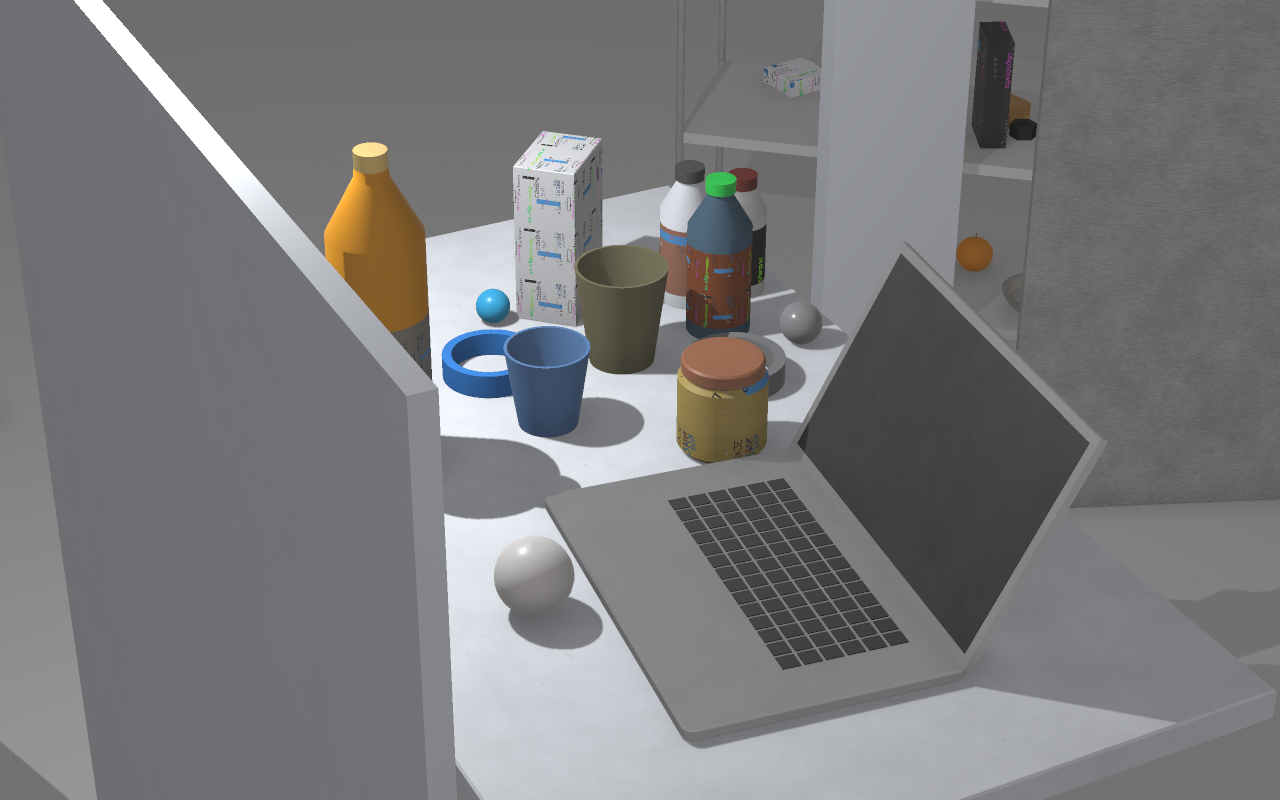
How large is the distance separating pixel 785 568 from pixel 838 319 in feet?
5.52

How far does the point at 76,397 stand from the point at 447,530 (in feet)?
1.43

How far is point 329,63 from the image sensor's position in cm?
483.6

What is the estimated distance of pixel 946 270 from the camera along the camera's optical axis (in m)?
3.75

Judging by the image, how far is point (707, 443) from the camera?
2.19m

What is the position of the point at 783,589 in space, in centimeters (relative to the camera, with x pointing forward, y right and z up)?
(201.5, 12.0, -15.9)

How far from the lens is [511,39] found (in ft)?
16.24

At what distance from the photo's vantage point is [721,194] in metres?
2.34

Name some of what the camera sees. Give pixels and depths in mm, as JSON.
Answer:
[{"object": "ball", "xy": [801, 322], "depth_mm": 2378}]

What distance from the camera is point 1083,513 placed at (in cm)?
342.2

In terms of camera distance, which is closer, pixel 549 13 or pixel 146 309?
pixel 146 309

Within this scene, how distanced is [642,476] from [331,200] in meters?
2.23

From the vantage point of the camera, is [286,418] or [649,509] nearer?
[286,418]

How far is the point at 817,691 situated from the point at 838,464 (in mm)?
300

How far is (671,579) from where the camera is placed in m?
2.03

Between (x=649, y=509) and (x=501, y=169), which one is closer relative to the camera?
(x=649, y=509)

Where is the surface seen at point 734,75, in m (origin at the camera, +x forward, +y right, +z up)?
(4.022, 0.158, 0.544)

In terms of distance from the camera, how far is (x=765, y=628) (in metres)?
1.97
